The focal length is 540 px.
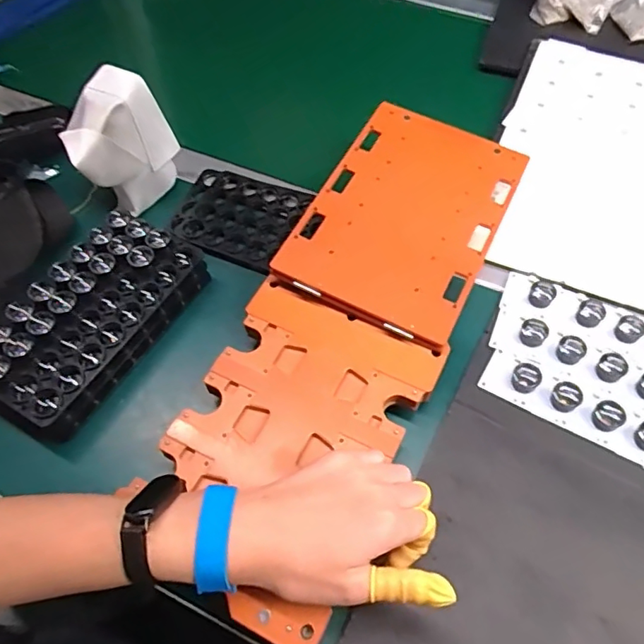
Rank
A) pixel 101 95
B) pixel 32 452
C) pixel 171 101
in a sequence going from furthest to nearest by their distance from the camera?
pixel 171 101, pixel 101 95, pixel 32 452

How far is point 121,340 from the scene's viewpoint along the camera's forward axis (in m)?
0.450

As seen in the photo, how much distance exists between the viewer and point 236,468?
39.7cm

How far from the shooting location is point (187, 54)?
101.9 cm

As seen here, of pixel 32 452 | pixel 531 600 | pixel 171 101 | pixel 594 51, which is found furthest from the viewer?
pixel 171 101

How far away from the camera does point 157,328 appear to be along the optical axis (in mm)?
492

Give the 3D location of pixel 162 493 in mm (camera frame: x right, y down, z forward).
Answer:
(-100, 108, 344)

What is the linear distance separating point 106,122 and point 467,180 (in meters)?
0.333

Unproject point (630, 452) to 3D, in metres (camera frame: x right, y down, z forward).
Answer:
(0.239, 0.102, 0.418)

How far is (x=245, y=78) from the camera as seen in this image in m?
1.058

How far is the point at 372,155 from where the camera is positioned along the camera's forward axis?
0.518 meters

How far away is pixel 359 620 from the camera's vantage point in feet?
1.206

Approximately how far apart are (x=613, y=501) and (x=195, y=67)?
3.303 ft

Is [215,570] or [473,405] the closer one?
[215,570]

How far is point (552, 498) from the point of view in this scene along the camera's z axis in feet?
1.342

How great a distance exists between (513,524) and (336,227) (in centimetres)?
27.9

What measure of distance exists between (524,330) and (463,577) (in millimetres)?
207

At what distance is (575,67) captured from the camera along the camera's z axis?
664 mm

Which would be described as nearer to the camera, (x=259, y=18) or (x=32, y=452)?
(x=32, y=452)

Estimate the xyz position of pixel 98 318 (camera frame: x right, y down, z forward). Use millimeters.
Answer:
(-188, -3, 460)

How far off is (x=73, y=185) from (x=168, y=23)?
0.494m

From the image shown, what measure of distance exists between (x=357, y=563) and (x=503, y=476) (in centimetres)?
15.5

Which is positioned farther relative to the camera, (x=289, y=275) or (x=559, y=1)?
(x=559, y=1)
